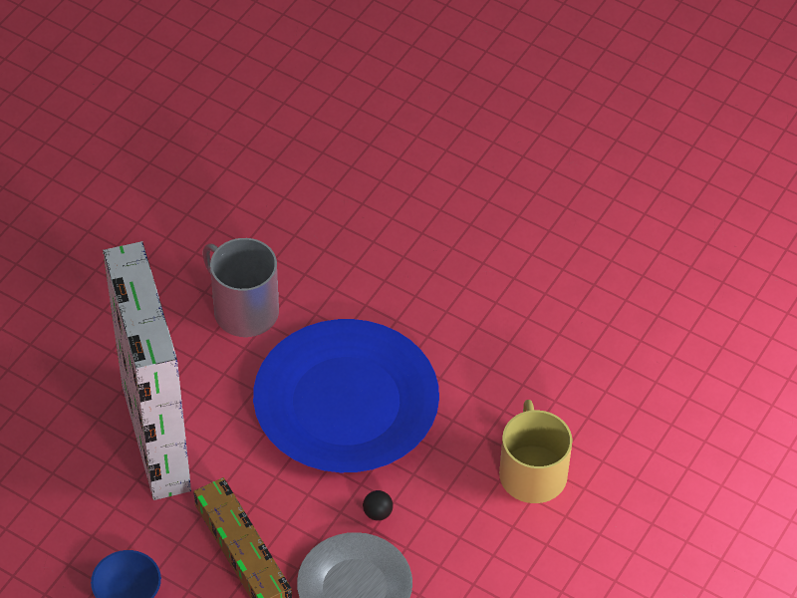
At what distance from the camera does the ball at (378, 505) appear?
Options: 3.00 m | 1.39 m | 0.65 m | 6.46 m
3.00 m

At what distance from the camera does the mug at (243, 286) appear?
Options: 6.47 m | 1.63 m | 12.90 m | 3.25 m
3.25 m

At what distance from the camera does the box at (147, 370) appear?
Options: 4.16 m | 6.17 m | 2.80 m
2.80 m

At what distance from the camera does the spot at pixel (606, 137) appear?
Options: 3.43 m | 1.83 m
3.43 m

At what distance from the camera does the spot at pixel (411, 374) appear?
Options: 3.15 m | 1.44 m
3.15 m

At what distance from the camera does the spot at pixel (410, 406) appear?
Options: 14.25 m | 3.12 m | 6.67 m
3.12 m

